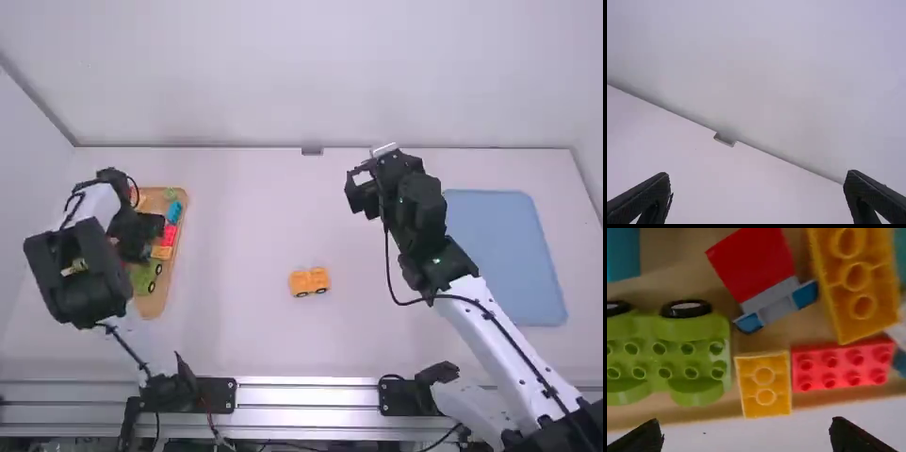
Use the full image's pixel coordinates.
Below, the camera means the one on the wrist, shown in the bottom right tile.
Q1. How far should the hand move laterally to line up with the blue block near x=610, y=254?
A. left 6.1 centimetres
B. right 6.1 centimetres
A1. A.

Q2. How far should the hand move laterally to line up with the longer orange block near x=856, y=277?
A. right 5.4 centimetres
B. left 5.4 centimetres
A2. A.

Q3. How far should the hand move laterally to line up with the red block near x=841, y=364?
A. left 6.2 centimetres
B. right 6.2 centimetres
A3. B.

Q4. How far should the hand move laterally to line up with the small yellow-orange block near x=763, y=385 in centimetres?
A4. right 1.1 centimetres

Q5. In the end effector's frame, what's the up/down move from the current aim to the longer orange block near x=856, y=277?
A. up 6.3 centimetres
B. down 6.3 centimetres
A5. A.

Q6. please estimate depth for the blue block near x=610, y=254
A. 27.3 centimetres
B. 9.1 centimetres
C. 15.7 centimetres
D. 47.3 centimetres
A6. B.

